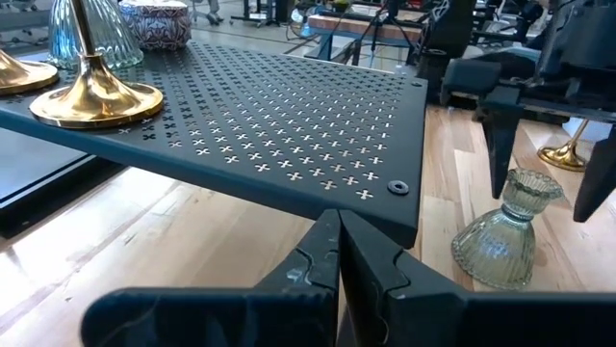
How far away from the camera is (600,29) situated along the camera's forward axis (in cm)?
18.8

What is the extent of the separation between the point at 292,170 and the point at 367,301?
8.5 cm

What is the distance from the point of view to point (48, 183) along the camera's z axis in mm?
307

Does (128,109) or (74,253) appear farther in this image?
(74,253)

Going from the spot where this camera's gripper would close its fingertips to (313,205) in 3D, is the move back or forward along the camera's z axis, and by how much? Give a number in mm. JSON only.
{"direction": "forward", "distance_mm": 20}

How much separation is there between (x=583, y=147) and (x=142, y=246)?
2.163ft

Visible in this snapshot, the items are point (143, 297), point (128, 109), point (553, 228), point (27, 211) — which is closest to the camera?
point (143, 297)

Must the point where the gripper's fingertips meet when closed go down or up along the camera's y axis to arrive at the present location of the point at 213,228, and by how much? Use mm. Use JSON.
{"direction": "down", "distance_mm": 30}

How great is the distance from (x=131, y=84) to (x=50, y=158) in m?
0.23

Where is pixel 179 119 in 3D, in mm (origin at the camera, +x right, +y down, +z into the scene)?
(-77, -34, 183)

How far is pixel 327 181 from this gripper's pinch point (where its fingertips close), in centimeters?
3.6

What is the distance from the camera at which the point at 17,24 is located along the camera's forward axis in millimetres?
2517

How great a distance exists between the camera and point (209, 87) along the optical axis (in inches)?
9.14

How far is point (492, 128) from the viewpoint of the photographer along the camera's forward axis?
0.819 ft

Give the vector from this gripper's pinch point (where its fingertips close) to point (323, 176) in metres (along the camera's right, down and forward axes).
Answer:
(-0.004, -0.019, 0.034)

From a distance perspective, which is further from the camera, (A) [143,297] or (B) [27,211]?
(B) [27,211]

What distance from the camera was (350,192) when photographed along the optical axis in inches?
5.31

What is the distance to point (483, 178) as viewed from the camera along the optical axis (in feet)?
1.35

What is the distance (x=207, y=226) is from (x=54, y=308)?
0.12 metres

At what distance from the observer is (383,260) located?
6.9 centimetres

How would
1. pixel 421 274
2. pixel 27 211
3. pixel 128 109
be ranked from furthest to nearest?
1. pixel 27 211
2. pixel 128 109
3. pixel 421 274

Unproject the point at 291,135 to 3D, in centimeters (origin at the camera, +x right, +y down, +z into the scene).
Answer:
(-1.1, -2.4, 17.7)

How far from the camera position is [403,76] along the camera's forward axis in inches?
11.58

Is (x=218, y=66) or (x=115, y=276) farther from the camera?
(x=218, y=66)

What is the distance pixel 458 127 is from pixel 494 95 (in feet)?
1.09

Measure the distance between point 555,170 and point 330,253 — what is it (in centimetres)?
51.4

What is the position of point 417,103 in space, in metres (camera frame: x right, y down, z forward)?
(0.081, -0.056, 0.237)
